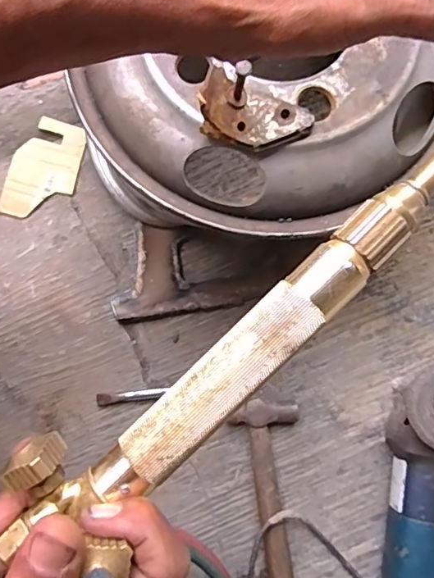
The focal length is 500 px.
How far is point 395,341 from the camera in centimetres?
67.0

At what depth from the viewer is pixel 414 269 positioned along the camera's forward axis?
684mm

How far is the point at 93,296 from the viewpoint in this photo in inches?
25.83

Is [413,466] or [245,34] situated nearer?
[245,34]

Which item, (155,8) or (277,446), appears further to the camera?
(277,446)

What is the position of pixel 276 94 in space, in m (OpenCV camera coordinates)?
(0.054, -0.185, 0.478)

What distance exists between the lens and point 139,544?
0.193 metres

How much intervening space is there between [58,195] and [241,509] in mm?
472

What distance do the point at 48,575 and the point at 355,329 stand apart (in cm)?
54.8

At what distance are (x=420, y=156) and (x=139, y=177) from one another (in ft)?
0.941

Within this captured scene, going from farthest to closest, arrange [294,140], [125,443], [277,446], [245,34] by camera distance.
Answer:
[277,446], [294,140], [245,34], [125,443]

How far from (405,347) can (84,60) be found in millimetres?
548

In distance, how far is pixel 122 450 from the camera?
0.708 ft

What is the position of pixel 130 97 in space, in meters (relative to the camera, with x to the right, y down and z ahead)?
(-0.087, -0.189, 0.483)

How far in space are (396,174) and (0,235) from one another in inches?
19.70

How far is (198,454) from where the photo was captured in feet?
2.071

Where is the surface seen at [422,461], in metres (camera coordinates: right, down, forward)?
(0.221, 0.188, 0.577)

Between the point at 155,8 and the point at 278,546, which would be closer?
the point at 155,8

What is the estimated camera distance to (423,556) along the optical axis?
570 mm

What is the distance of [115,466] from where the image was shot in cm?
21.4

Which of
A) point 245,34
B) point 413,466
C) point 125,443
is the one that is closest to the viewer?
point 125,443

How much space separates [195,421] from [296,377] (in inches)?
17.96

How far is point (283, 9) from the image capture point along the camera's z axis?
0.807 feet
